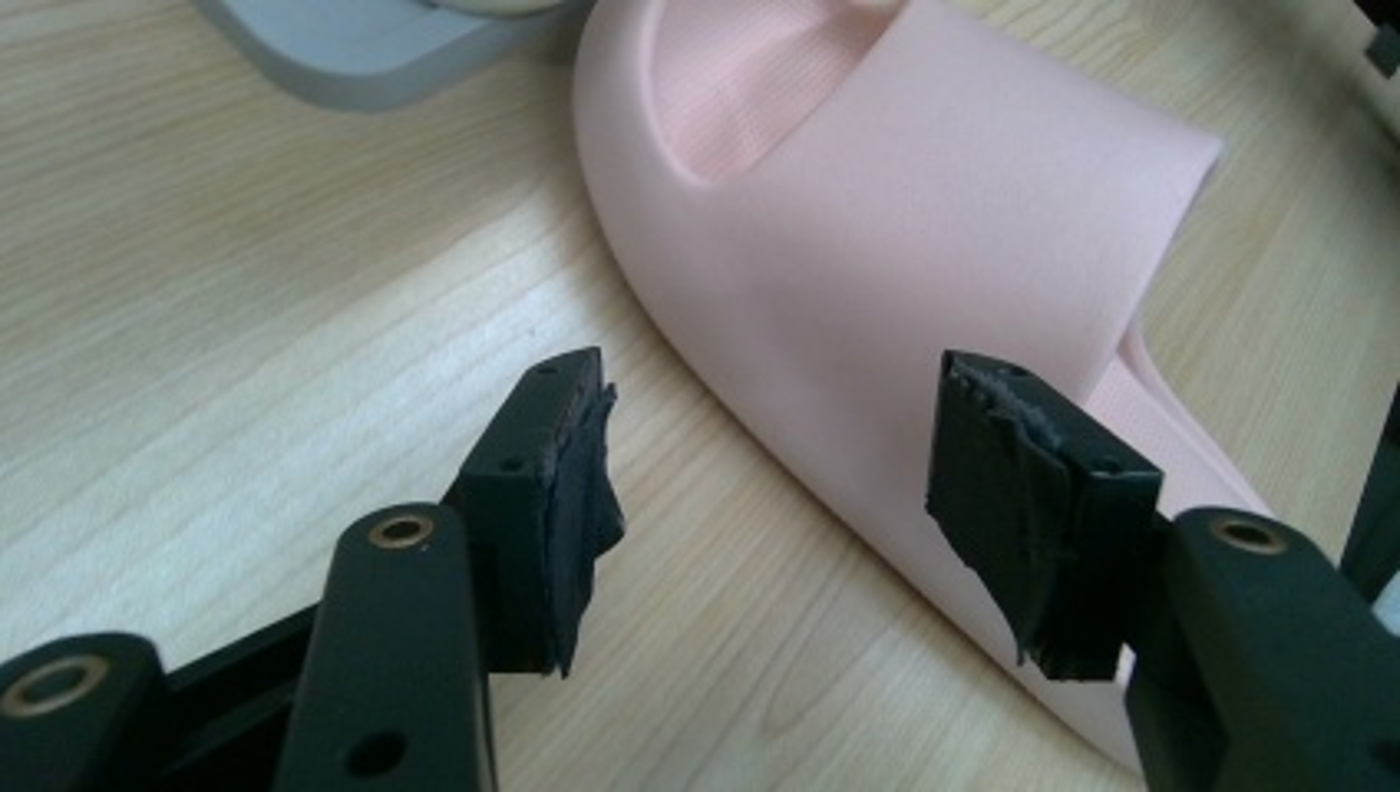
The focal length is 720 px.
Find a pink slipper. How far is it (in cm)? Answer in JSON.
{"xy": [886, 196], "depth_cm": 14.0}
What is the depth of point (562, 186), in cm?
17.8
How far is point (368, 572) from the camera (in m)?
0.07
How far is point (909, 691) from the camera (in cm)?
16.9
